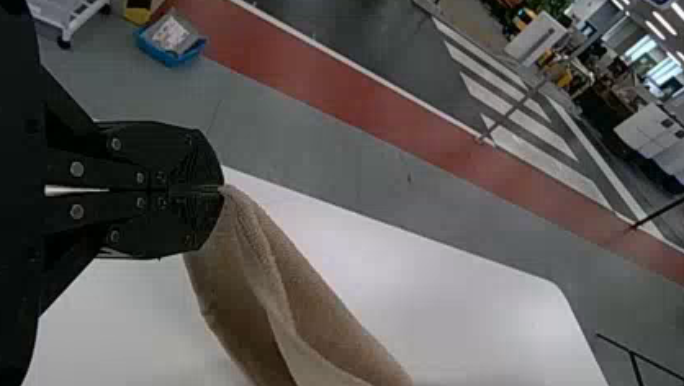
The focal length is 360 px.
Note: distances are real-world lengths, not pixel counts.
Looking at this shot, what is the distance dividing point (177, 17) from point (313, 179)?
109.0cm

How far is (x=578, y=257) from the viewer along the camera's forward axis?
9.840ft

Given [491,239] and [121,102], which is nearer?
[121,102]

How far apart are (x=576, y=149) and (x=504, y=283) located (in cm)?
577.5

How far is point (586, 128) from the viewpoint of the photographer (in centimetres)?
685.9

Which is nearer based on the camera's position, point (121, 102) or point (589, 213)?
point (121, 102)

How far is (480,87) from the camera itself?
15.549 feet

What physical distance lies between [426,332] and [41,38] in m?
1.894

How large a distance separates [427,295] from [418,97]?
118.50 inches

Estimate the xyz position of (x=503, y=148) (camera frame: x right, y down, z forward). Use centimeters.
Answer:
(168.3, -47.1, 368.3)

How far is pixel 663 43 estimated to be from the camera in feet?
22.354

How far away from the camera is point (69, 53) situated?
150.5 centimetres

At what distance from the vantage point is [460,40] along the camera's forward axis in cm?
602.5

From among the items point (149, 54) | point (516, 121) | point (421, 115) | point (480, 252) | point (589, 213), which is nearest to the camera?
point (149, 54)

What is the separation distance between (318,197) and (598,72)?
8.294 meters

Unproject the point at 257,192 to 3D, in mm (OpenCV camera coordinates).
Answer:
(-120, -1, 504)

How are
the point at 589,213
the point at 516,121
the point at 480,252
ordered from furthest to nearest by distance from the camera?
the point at 516,121
the point at 589,213
the point at 480,252

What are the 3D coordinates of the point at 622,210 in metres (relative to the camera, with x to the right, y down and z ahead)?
(3.722, 0.227, 4.651)

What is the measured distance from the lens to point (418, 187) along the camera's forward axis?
2.323 m

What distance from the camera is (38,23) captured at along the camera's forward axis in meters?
1.476

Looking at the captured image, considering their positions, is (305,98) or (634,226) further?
(634,226)

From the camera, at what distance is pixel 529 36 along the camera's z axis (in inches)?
252.95

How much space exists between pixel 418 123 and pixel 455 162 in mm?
447
